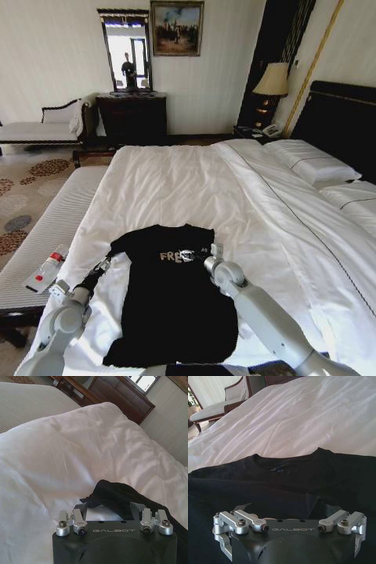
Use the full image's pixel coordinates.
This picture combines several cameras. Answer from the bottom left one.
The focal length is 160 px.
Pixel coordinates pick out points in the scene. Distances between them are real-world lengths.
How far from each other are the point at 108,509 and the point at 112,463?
221mm

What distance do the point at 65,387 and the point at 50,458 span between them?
331.3 centimetres

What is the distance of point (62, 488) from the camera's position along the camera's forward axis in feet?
0.914

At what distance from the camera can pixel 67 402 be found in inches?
51.52

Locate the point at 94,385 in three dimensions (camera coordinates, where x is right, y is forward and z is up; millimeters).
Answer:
(12, 2735, 1483)

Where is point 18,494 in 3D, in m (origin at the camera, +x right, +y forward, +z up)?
(-0.096, 0.200, -0.032)

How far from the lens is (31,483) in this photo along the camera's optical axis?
22.4 centimetres

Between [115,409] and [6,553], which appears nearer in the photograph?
[6,553]

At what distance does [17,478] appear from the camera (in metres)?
0.209

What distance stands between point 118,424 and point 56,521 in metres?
0.849

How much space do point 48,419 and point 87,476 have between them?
0.187 metres

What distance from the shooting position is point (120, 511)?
0.313m

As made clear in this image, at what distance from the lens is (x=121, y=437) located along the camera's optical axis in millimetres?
775

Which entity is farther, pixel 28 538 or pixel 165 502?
pixel 165 502

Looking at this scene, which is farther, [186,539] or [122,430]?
[122,430]

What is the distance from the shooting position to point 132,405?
2.736m

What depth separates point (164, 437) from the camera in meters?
3.297
